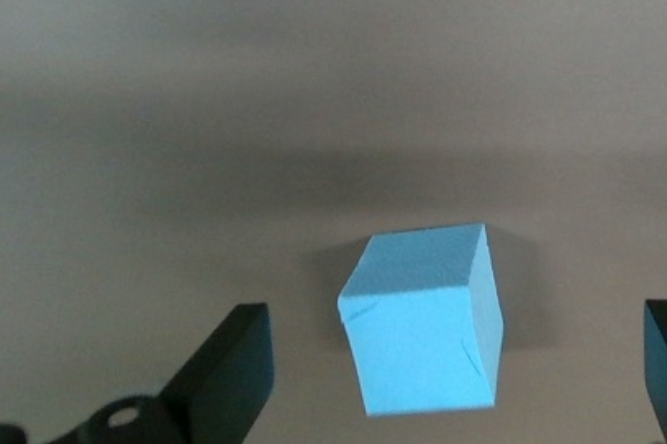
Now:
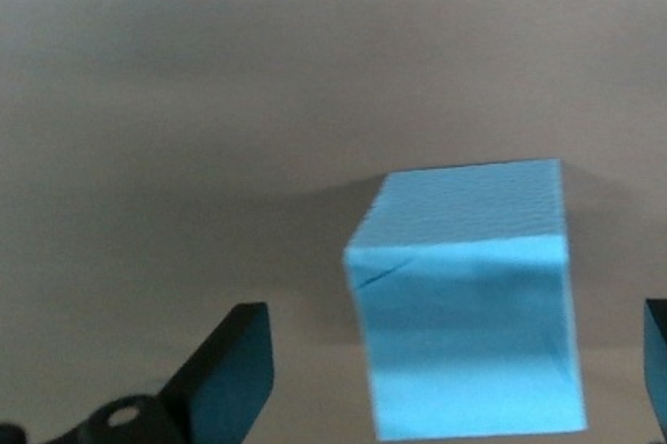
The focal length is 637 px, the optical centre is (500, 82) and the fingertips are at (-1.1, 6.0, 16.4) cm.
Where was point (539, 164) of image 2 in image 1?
[470, 228]
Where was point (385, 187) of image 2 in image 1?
[367, 248]
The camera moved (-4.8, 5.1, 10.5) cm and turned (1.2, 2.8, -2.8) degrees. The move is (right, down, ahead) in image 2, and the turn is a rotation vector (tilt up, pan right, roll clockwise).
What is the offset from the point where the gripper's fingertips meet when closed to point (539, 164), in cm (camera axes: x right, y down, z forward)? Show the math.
Same point in image 1: (470, 228)
Lens distortion: small
Corrected for the turn = (470, 228) rotated by (-1.2, -2.8, 2.8) degrees = (431, 240)
Shift in x = 431 − 539 = -108 px
Pixels from centre = 431 − 500 = -69 px
Depth = (focal length × move right − pixels from centre × move ahead) ÷ shift = (637 × (-4.8) − (-69) × 10.5) ÷ (-108) = (-3057.6 − (-724.5)) ÷ (-108) = -2333.1 ÷ (-108) = 21.6 cm
Right of the camera = (x − centre x) × depth ÷ focal length = (539 − 500) × 21.6 ÷ 637 = 1.3 cm
Down from the camera = (y − centre y) × depth ÷ focal length = (164 − 82) × 21.6 ÷ 637 = 2.8 cm
From the fingertips = (right, down, depth) − fingertips = (1.3, 2.8, 21.6) − (-1.1, 6.0, 16.4) = (2.4, -3.2, 5.2) cm
Would closing now pinch that exact spot? no
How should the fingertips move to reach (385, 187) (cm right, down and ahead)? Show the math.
Same point in image 1: (367, 248)
Lens distortion: small
Corrected for the turn = (367, 248) rotated by (-1.2, -2.8, 2.8) degrees = (325, 257)
Shift in y = 257 − 187 = 70 px
Pixels from centre = 257 − 82 = 175 px
Depth = (focal length × move down − pixels from centre × move ahead) ÷ shift = (637 × 5.1 − 175 × 10.5) ÷ 70 = (3248.7 − 1837.5) ÷ 70 = 1411.2 ÷ 70 = 20.2 cm
Right of the camera = (x − centre x) × depth ÷ focal length = (385 − 500) × 20.2 ÷ 637 = -3.6 cm
Down from the camera = (y − centre y) × depth ÷ focal length = (187 − 82) × 20.2 ÷ 637 = 3.3 cm
From the fingertips = (right, down, depth) − fingertips = (-3.6, 3.3, 20.2) − (-1.1, 6.0, 16.4) = (-2.5, -2.7, 3.8) cm
Would closing now pinch that exact spot? no
